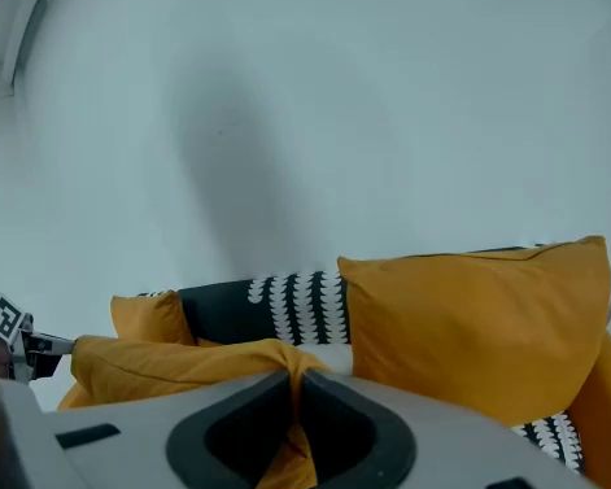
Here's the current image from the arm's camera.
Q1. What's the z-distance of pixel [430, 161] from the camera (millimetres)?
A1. about 321 mm

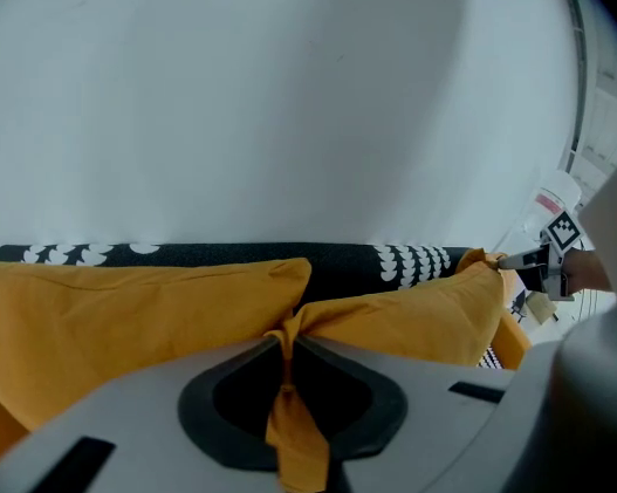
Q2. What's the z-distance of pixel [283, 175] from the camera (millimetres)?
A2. about 199 mm

